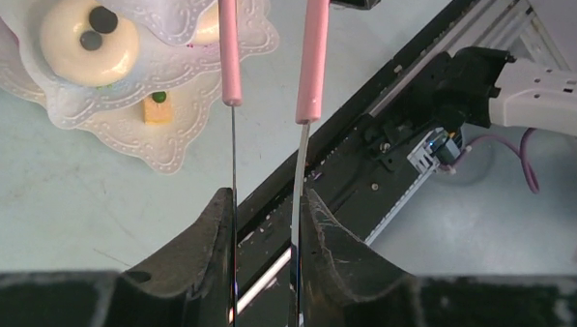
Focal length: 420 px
Query: How much distance separates the camera from point (87,104)? Roughly is fine.
Result: around 0.31 meters
Query: Where along the depth axis is point (552,192), counting from the camera? Roughly is fine.
Result: around 0.71 meters
Query: Out of point (157,8) and point (111,103), which one is the farther away?
Result: point (111,103)
Query: Tell me the distance between point (49,14) and point (41,154). Roughly is fine.
Result: around 0.18 meters
Query: is point (49,14) behind point (30,224) depth-wise
Answer yes or no.
Result: no
Query: From this vantage point, how far off is point (41,154)? Roughly is fine.
Result: around 0.41 meters
Query: Give me the direct distance from point (111,103) to point (157,8). Roughly is fine.
Result: around 0.13 meters
